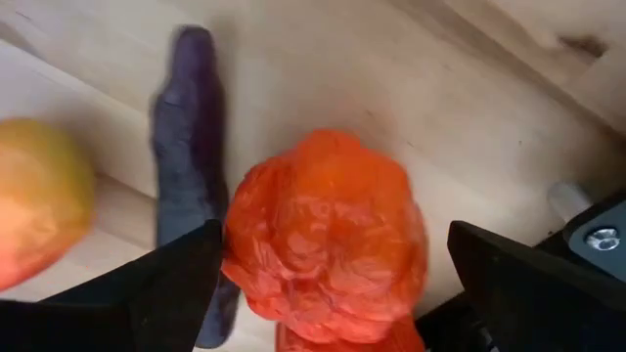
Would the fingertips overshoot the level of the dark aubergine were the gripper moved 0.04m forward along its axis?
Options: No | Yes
Yes
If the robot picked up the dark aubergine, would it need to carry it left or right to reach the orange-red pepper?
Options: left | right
right
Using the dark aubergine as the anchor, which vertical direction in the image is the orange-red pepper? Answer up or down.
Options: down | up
down
